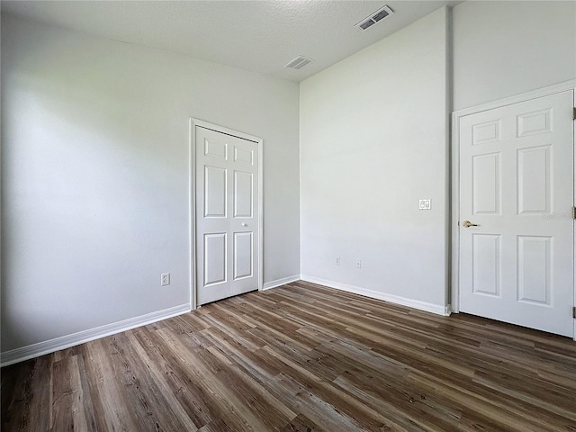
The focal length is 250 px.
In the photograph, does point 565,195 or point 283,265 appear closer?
point 565,195

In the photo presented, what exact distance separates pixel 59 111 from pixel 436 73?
11.7 ft

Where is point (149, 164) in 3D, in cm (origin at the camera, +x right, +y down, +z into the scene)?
(-142, -53, 260)

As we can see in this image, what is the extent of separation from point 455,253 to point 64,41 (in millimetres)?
4181

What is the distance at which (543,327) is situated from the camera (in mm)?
2217

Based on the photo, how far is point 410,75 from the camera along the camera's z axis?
2826 mm

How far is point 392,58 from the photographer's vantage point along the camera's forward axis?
2.95 meters

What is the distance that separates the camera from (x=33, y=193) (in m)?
2.04

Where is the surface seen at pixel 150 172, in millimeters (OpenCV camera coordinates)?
(-1410, -448, 2604)

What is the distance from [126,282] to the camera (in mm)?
2465

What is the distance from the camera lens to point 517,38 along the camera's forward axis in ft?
7.48

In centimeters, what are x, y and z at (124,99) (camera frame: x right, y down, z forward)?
(-159, -113, 246)

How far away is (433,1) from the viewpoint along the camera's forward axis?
246 centimetres

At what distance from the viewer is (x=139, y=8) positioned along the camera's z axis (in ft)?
7.11

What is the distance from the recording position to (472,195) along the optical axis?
2.58 m

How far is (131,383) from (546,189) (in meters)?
3.56

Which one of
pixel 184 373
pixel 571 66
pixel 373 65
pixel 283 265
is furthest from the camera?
pixel 283 265

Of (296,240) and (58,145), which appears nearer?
(58,145)

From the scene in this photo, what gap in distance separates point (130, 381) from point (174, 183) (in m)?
1.82

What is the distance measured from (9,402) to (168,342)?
923 mm

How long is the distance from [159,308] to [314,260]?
216cm

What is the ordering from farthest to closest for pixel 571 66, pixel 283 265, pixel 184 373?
pixel 283 265, pixel 571 66, pixel 184 373

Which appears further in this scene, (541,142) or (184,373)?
(541,142)
